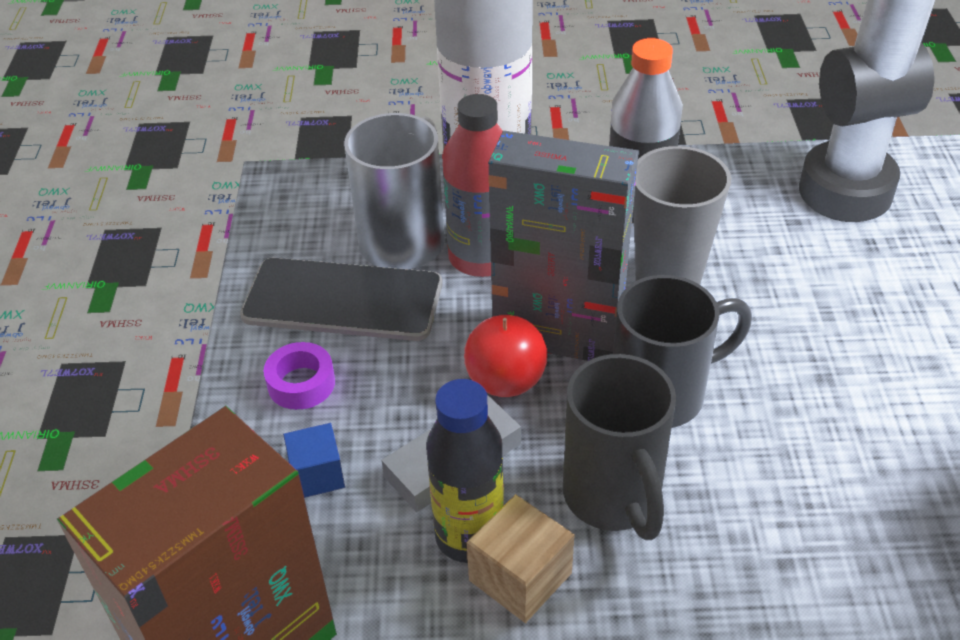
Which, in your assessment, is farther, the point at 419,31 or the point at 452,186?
the point at 419,31

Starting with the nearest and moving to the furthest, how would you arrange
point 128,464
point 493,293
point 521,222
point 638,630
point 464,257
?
point 638,630 → point 521,222 → point 493,293 → point 464,257 → point 128,464

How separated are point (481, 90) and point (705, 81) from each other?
6.503ft

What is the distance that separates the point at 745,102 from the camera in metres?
2.65

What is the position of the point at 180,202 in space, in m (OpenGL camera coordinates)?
(-0.665, 0.261, -2.444)

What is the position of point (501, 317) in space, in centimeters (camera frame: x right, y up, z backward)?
(1.6, 0.2, -79.6)

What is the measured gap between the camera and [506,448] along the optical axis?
772 mm

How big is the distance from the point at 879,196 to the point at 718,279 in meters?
0.16

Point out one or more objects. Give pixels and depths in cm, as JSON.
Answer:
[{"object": "cube", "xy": [520, 557], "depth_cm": 66.2}]

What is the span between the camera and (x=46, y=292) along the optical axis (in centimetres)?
225.1

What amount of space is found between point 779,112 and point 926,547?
2.06 metres

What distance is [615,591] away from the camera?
27.44 inches

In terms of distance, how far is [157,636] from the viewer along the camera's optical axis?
546 millimetres

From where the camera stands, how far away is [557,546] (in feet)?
2.19

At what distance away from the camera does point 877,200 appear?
920 millimetres

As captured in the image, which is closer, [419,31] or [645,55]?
[645,55]

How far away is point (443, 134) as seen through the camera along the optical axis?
92.6 centimetres

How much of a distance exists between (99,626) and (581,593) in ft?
4.11
